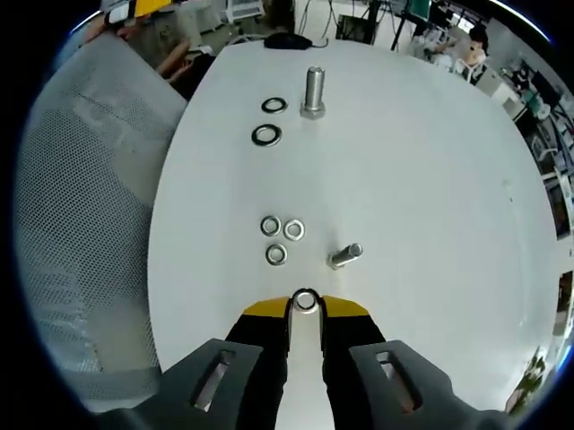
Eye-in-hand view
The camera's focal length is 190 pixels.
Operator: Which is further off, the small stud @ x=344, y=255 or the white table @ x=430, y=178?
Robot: the white table
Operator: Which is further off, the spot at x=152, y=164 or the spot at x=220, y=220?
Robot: the spot at x=152, y=164
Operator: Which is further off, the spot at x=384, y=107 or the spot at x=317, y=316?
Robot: the spot at x=384, y=107
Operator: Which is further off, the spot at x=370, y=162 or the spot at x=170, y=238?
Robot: the spot at x=370, y=162
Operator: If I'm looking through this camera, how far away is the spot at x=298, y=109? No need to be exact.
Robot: approx. 22 cm
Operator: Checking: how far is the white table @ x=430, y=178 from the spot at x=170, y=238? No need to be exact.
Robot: approx. 31 cm
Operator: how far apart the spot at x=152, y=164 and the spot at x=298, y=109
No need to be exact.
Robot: approx. 22 cm
